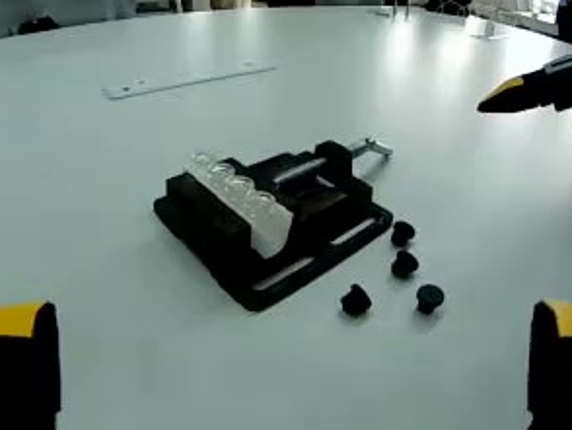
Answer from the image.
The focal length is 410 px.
What is the distance between the camera and the surface at <35, 86>?
a: 21.1 inches
b: 14.0 inches
c: 9.3 inches
Answer: a
Say the depth of the surface at <551, 131>.
a: 83.4 inches
b: 41.6 inches
c: 20.7 inches
Answer: c
the depth at the surface at <425, 143>?
a: 18.2 inches
b: 35.6 inches
Answer: a
How far apart are the surface at <551, 131> and the surface at <425, 143> in real space, point to point?
a: 7.0 inches
b: 10.0 inches
Answer: b
what is distance of the surface at <464, 141> to the camera
a: 18.6 inches
b: 34.9 inches
c: 65.3 inches
Answer: a
Distance of the surface at <518, 386> from the lens?
a: 13.9 inches
b: 7.9 inches
c: 4.5 inches
Answer: b
Let me know the depth of the surface at <137, 185>.
a: 51.3 inches
b: 26.6 inches
c: 98.6 inches
d: 13.8 inches
Answer: d
